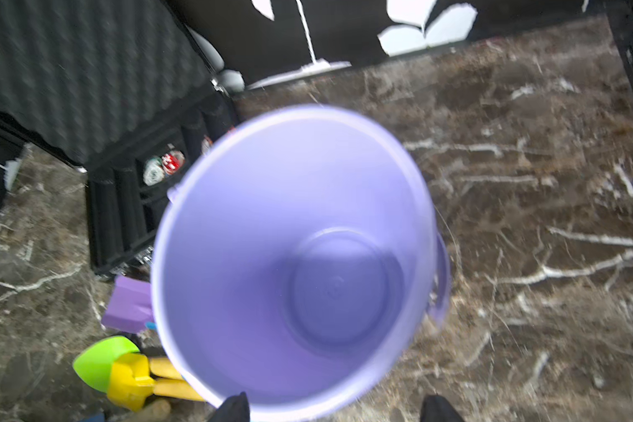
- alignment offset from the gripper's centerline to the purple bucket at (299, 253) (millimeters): left by 45, down by 90
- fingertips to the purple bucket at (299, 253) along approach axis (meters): 0.271
